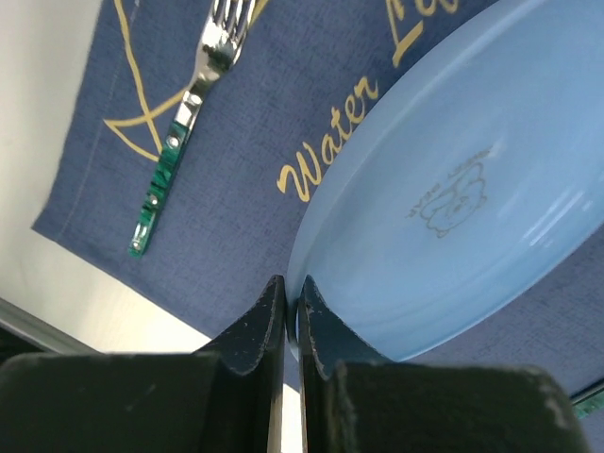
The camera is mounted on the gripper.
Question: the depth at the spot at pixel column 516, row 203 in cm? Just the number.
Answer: 17.7

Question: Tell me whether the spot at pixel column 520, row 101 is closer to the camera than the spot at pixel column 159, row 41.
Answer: yes

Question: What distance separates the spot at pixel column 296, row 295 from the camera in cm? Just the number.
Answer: 12.0

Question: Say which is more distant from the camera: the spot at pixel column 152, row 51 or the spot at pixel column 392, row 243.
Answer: spot at pixel column 152, row 51

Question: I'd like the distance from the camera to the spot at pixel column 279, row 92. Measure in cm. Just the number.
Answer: 21.4

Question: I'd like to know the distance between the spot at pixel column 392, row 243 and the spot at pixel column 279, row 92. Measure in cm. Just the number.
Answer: 11.2

